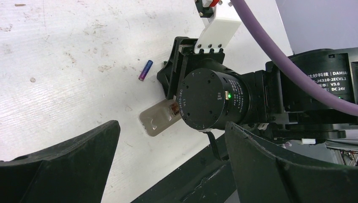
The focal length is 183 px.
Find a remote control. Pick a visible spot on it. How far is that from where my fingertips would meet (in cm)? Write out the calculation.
Where the fingertips would meet: at (171, 124), depth ≈ 14.9 cm
Remote control: at (158, 119), depth ≈ 33.1 cm
Ahead = object depth − fingertip depth = 33.1 − 14.9 = 18.2 cm
Right of the fingertips ≈ -3.0 cm
Down from the fingertips ≈ 1.2 cm
Distance = √(ahead² + right² + down²) = √(18.2² + (-3.0)² + 1.2²) = 18.5 cm
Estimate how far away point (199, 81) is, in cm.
17.7
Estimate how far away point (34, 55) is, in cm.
26.2
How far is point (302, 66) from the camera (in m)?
0.16
